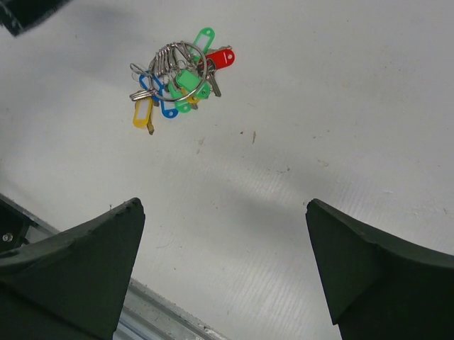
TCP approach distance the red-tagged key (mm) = 254
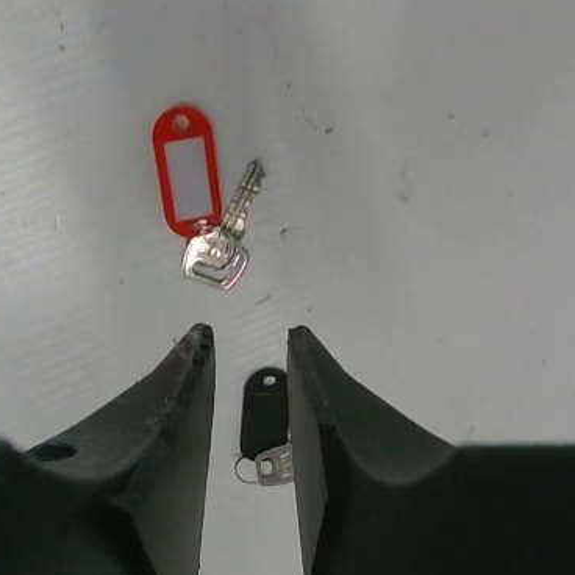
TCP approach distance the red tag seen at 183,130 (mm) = 95
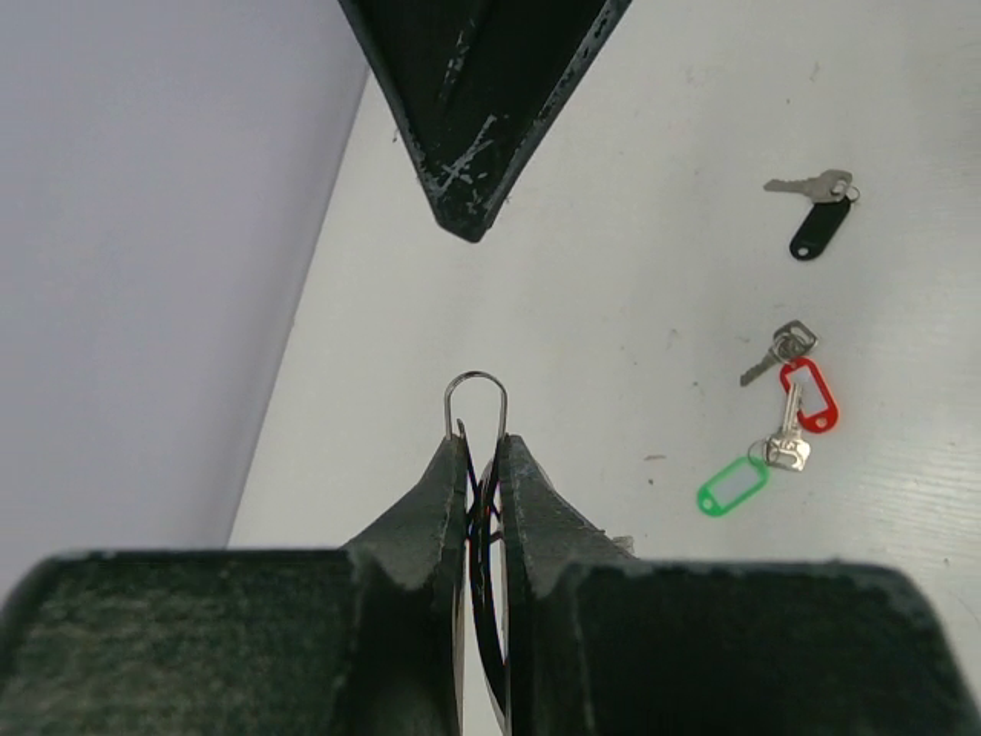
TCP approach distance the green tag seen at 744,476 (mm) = 109
